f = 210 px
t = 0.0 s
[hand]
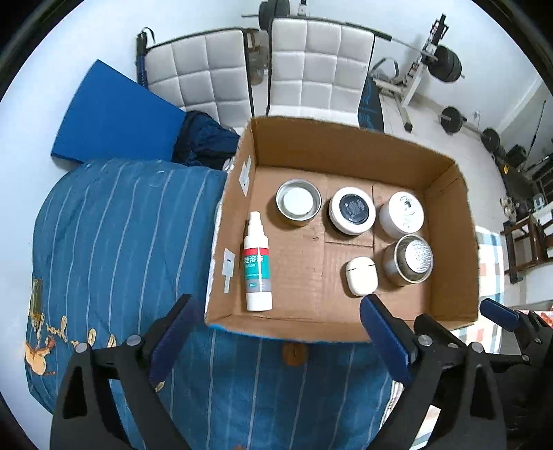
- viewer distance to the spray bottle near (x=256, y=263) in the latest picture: 27.1 centimeters
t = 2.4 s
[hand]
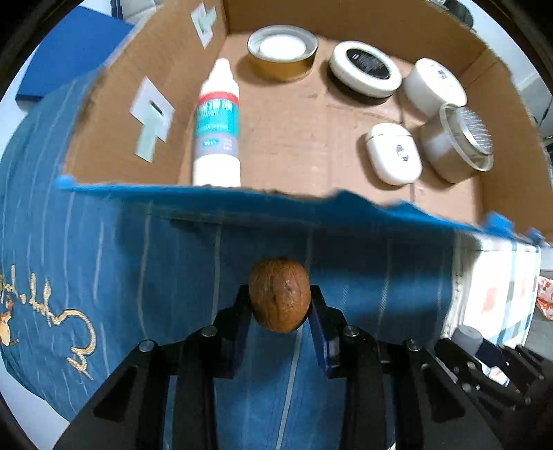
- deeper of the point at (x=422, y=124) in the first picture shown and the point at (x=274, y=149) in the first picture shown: the point at (x=422, y=124) in the first picture shown
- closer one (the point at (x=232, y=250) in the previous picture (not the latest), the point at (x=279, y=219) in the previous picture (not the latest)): the point at (x=232, y=250) in the previous picture (not the latest)
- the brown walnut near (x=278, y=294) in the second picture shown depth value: 9.3 centimeters
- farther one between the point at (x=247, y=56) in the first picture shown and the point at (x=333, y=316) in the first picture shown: the point at (x=247, y=56) in the first picture shown
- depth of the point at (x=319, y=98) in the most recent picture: 15.8 centimeters
